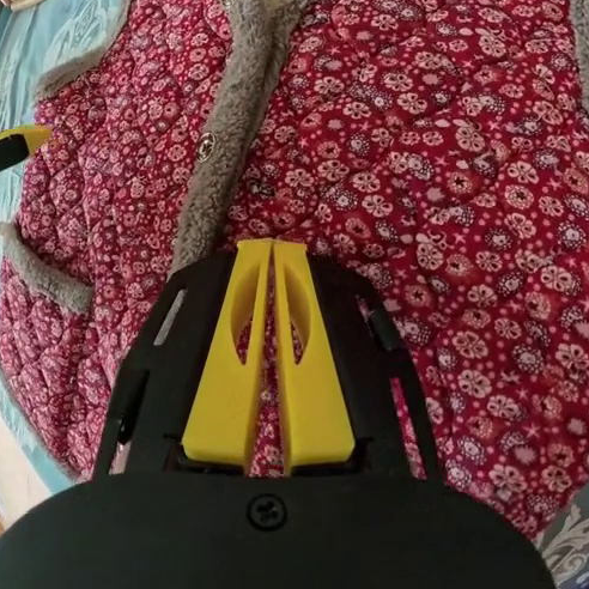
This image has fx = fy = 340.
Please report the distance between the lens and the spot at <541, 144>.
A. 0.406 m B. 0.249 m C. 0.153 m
C

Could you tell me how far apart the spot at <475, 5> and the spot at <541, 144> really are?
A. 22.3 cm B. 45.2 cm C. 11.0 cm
C

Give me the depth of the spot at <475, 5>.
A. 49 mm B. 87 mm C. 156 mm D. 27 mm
C

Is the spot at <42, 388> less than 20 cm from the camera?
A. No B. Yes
A

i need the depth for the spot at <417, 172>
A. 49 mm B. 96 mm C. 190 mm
C

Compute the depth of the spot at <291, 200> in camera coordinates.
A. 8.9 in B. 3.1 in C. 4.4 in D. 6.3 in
A

